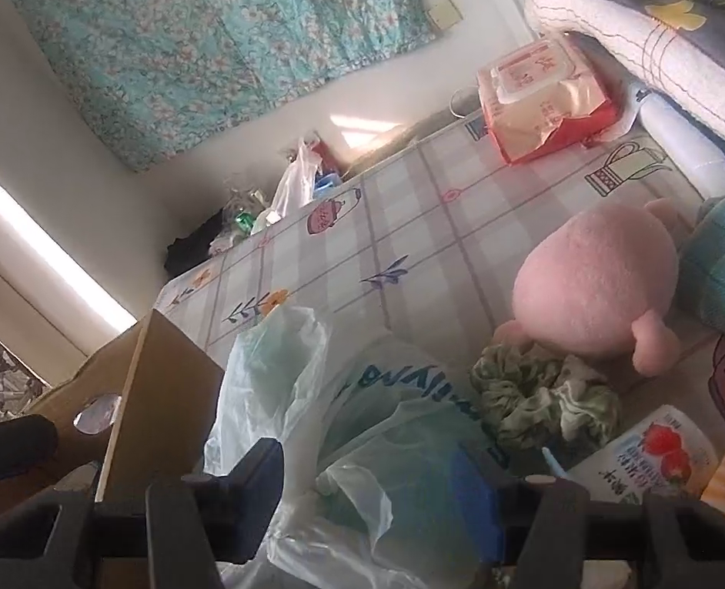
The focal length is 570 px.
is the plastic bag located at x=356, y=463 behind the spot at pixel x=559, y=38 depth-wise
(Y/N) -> N.
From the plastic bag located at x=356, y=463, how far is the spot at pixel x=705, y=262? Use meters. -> roughly 0.219 m
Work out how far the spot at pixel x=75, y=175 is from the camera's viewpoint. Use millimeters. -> About 1804 mm.
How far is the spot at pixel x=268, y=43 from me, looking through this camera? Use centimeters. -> Looks like 180.9 cm.
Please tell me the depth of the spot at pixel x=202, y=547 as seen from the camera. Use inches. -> It's about 2.7 in away.
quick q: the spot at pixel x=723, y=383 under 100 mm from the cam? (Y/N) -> N.
